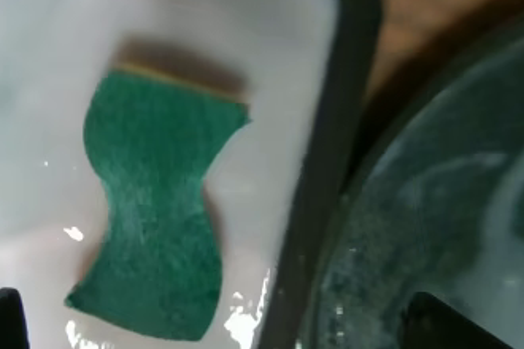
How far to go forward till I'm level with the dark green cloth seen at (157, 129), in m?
About 0.124 meters, forward only.
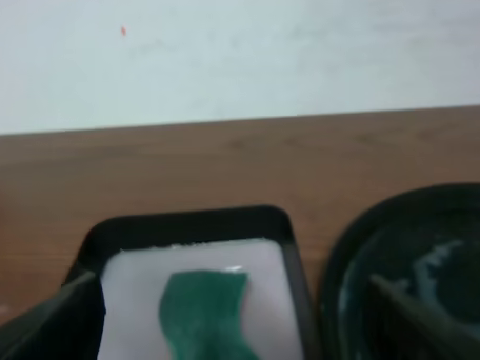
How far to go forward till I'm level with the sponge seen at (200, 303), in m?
About 0.112 meters, forward only.
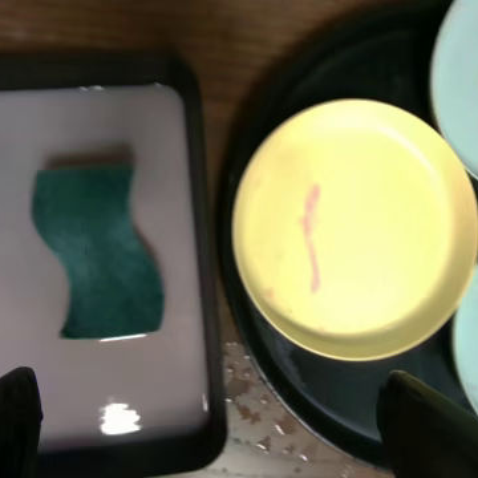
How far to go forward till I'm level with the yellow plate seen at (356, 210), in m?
About 0.231 meters, forward only.
